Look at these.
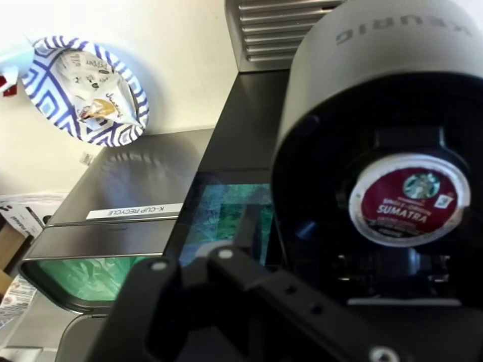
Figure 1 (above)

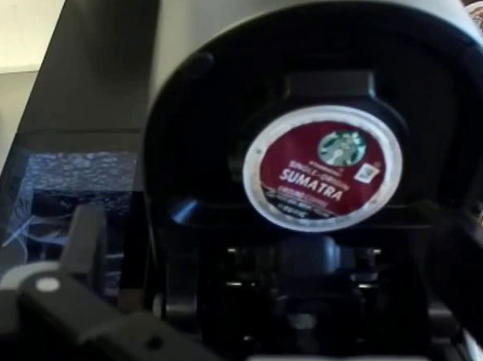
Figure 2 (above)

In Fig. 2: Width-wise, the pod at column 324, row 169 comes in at 5 cm.
